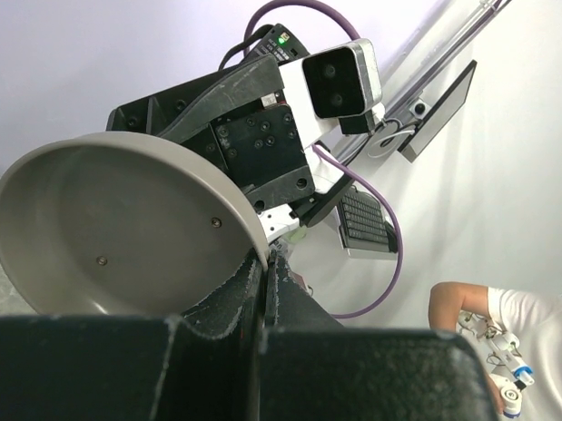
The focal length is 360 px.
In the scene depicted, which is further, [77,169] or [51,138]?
[51,138]

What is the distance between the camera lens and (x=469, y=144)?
3.162ft

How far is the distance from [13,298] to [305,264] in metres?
0.786

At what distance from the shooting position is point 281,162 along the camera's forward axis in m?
0.222

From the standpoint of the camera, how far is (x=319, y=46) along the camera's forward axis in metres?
0.739

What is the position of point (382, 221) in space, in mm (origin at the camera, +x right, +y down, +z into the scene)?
(270, 30, 944)

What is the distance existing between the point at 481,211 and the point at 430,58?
0.561 meters

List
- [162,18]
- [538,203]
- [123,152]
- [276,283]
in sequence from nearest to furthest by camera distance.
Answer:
[276,283] < [123,152] < [162,18] < [538,203]

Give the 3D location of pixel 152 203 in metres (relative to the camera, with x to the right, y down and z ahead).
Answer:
(-0.052, -0.003, 0.145)

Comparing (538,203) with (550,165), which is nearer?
(550,165)

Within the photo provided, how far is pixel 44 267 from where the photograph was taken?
16.0cm

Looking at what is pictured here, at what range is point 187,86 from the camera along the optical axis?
207mm

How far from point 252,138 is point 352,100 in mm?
68

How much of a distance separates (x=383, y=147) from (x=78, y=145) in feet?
2.445

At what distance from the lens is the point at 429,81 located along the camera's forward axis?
0.784m

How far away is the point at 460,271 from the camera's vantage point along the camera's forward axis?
1.258m

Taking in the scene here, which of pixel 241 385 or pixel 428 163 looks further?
pixel 428 163

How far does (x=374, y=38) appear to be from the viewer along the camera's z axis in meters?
0.758

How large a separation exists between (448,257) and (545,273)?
0.497 metres

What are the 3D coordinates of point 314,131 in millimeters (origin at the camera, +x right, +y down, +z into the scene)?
(23, -54, 244)

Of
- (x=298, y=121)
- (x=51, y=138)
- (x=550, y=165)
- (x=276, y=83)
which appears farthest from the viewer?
(x=550, y=165)

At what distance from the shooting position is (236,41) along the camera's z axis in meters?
0.678
